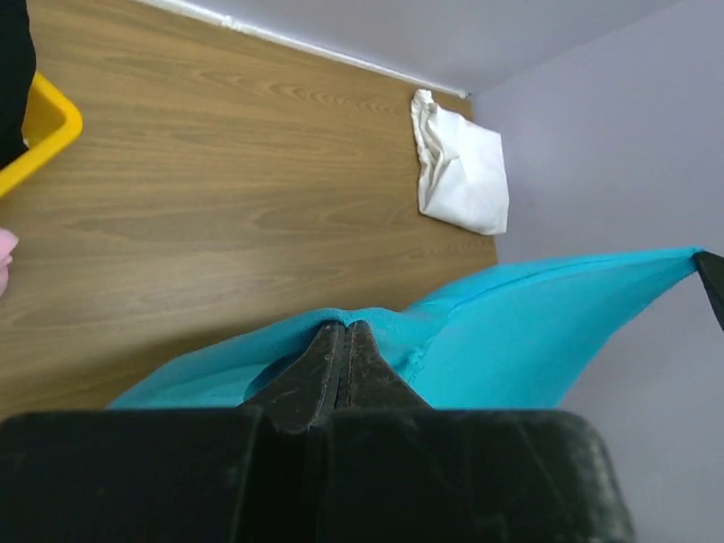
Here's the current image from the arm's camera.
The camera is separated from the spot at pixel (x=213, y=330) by 18.4 inches.
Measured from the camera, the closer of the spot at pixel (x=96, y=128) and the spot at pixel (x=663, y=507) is the spot at pixel (x=96, y=128).
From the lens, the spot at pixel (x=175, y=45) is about 18.7 inches away.
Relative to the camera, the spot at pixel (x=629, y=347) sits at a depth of 31.0 inches.
